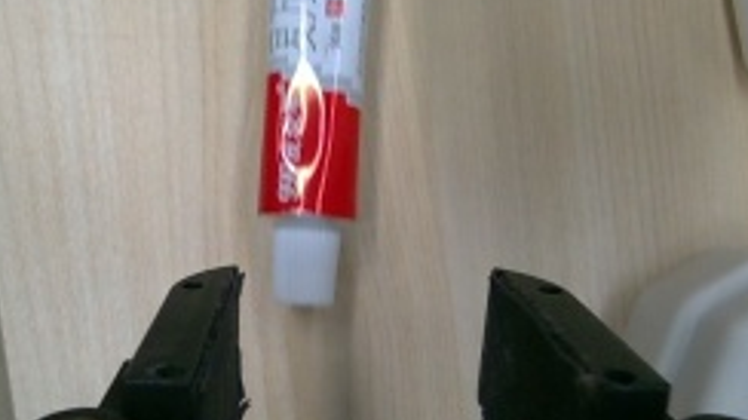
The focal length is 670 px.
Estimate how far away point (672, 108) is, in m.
0.154
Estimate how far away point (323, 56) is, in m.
0.134
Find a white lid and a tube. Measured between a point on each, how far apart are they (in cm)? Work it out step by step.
White lid: pixel (308, 237), depth: about 13.6 cm
Tube: pixel (314, 22), depth: about 13.5 cm
Offset in the image plane: about 4.3 cm
Depth offset = 13.6 - 13.5 = 0.1 cm
Straight-line distance = sqrt(offset in the image plane^2 + depth offset^2) = sqrt(4.3^2 + 0.1^2) = 4.3 cm
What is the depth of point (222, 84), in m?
0.153
